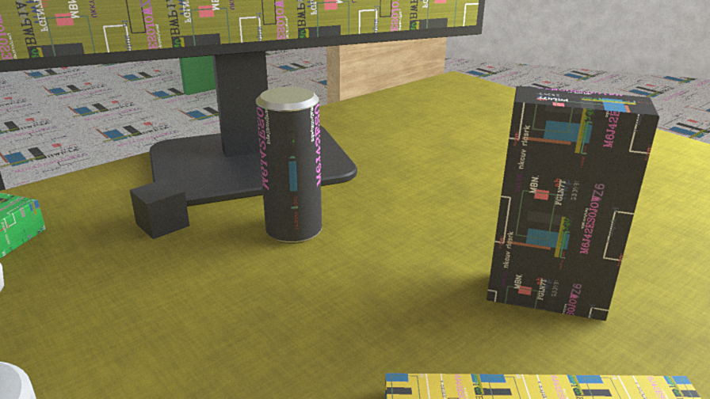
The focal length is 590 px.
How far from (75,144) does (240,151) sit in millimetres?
2052

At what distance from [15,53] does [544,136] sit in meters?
0.486

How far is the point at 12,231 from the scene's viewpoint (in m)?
0.526

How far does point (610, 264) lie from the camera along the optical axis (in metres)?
0.427

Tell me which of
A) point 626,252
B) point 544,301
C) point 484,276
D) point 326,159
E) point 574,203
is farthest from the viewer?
point 326,159

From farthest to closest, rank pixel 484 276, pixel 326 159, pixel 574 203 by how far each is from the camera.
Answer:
pixel 326 159 → pixel 484 276 → pixel 574 203

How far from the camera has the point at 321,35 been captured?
0.652m

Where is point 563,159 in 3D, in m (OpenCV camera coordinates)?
(0.141, -0.027, 0.401)

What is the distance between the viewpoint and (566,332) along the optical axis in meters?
0.438

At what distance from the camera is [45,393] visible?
0.383m

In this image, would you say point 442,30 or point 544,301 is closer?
point 544,301

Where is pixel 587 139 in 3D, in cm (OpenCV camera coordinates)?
(15.3, -3.9, 39.1)

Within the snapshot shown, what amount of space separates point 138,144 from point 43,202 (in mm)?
1957

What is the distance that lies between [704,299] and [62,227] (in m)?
0.568

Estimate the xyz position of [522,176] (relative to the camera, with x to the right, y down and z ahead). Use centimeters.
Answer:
(11.7, -1.6, 41.5)

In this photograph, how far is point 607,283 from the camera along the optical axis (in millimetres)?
434

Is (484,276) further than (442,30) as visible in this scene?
No

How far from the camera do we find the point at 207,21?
23.83 inches

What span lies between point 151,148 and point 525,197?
469 millimetres

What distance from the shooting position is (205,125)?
266.2cm

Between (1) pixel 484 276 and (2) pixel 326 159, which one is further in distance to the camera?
(2) pixel 326 159

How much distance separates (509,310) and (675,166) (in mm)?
371

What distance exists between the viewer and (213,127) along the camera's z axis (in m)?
2.637
